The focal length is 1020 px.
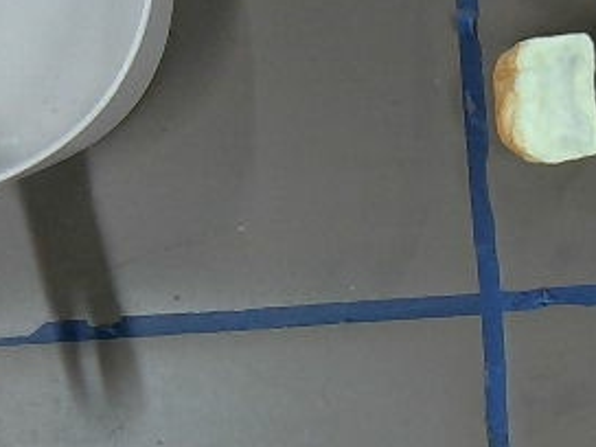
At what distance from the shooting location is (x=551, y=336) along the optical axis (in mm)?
460

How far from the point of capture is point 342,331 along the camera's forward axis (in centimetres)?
47.7

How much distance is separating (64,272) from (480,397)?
20.4cm

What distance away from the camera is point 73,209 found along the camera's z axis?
499mm

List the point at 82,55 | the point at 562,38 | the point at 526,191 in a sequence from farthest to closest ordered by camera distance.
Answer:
the point at 82,55 > the point at 526,191 > the point at 562,38

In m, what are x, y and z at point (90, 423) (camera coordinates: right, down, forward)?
(-0.098, 0.096, 0.499)

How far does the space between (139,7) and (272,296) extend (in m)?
0.144

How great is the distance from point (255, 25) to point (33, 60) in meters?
0.104

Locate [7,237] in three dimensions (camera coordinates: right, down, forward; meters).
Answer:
(-0.135, 0.008, 0.505)

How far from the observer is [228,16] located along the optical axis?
1.587 feet

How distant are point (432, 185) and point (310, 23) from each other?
0.302ft

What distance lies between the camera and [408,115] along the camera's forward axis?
470 mm

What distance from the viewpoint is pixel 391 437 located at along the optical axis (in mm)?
474

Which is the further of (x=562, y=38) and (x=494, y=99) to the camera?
(x=494, y=99)

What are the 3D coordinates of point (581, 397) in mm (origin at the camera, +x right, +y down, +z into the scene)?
(131, 81, 458)

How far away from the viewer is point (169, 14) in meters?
0.482

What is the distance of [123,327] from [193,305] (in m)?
0.035

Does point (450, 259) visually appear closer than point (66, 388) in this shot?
Yes

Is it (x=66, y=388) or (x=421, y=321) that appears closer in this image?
(x=421, y=321)

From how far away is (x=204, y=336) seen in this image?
0.489 metres

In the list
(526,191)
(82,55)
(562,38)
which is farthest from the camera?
(82,55)

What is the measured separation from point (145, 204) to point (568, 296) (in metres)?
0.201

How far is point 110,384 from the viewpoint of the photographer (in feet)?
1.631
